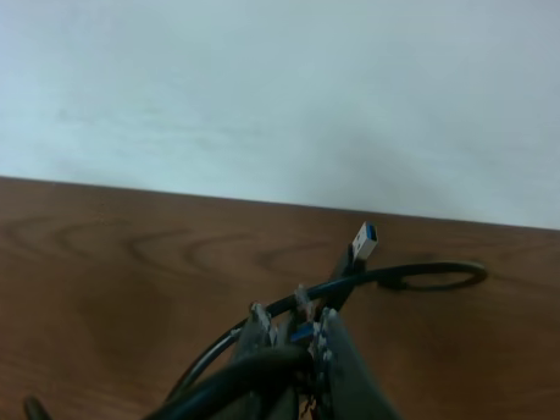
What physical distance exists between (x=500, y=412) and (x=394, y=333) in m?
0.140

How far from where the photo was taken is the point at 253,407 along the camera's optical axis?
61 mm

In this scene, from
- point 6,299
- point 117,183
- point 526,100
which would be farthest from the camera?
point 117,183

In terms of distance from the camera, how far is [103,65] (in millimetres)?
469

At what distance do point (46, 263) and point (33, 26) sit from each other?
12.50 inches

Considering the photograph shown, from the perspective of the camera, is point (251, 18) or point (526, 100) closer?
point (251, 18)

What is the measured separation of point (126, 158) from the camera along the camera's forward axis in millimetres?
596

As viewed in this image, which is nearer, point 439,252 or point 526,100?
point 526,100

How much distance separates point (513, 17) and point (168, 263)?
499 millimetres

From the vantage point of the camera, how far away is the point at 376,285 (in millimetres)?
543

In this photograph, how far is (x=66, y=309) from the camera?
0.530m

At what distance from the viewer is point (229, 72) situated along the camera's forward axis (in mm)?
452

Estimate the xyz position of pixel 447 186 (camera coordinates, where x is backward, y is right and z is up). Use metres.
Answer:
(-0.547, 0.233, 0.033)

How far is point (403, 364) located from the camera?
1.565 ft

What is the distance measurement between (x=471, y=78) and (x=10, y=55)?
0.535m

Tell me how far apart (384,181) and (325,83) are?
180 millimetres

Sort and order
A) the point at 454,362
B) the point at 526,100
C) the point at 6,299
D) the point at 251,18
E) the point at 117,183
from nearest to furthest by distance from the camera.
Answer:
the point at 251,18 < the point at 526,100 < the point at 454,362 < the point at 6,299 < the point at 117,183

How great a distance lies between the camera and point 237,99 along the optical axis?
1.578 feet

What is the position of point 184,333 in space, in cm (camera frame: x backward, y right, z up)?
(-50.7, -12.1, -15.8)

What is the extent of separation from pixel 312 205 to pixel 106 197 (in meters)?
0.335

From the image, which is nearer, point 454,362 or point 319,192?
point 454,362

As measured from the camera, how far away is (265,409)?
0.062 m

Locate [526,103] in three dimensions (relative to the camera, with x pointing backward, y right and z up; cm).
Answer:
(-42.8, 27.1, 11.7)
